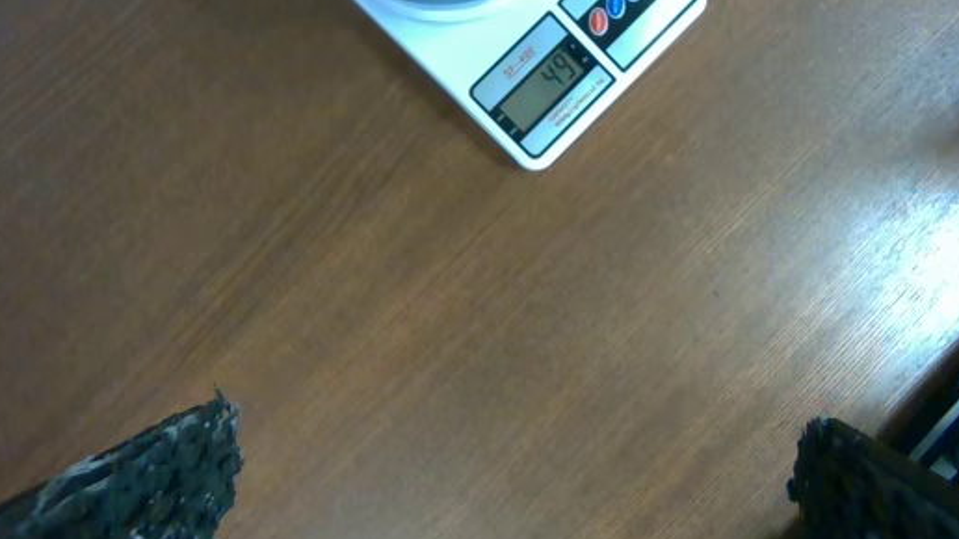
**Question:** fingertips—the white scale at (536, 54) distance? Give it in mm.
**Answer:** 287

